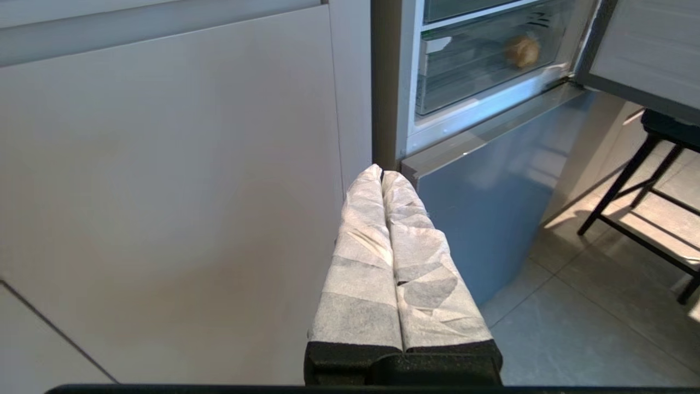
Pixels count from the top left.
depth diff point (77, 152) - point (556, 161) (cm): -61.1
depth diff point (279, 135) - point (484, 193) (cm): -30.5
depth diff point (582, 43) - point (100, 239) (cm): 39.6
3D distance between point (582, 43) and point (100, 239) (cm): 105.1
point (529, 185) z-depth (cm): 96.6
